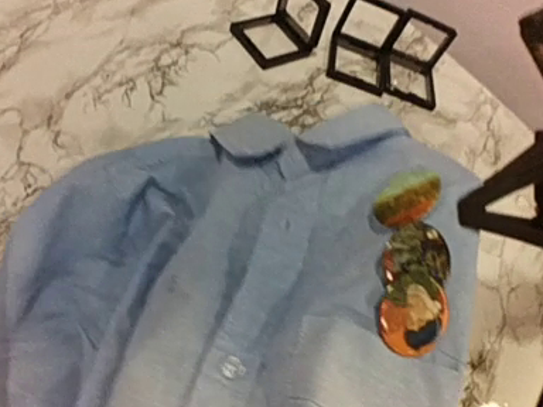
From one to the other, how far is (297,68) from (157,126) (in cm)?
17.9

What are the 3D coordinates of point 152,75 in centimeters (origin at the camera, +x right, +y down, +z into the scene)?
(-11.7, -12.5, 45.1)

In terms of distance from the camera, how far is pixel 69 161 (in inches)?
14.94

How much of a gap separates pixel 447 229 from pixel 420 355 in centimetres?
7.6

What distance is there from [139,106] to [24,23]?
0.170m

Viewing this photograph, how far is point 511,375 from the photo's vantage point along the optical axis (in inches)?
15.94

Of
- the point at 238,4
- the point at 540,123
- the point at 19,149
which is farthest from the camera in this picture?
the point at 540,123

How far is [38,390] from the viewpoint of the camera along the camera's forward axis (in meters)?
0.262

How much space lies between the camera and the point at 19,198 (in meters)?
0.350

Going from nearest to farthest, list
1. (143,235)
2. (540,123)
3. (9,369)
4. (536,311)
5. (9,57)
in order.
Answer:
(9,369)
(143,235)
(9,57)
(536,311)
(540,123)

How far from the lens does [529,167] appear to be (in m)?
0.235

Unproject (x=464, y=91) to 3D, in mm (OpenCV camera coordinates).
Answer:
(257, -150, 596)

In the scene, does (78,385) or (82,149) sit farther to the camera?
(82,149)

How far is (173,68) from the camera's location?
463mm

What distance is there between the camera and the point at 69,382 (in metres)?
0.270

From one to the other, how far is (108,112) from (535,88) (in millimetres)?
591

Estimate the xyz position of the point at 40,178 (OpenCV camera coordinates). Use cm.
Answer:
(-18.9, -2.1, 36.3)

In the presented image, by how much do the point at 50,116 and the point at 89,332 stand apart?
8.20 inches

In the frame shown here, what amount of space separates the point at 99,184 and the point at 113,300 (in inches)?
3.28

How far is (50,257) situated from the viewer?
302mm

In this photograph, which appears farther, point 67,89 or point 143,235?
point 67,89

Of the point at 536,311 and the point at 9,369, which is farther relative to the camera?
the point at 536,311

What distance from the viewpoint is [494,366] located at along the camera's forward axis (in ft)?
1.324
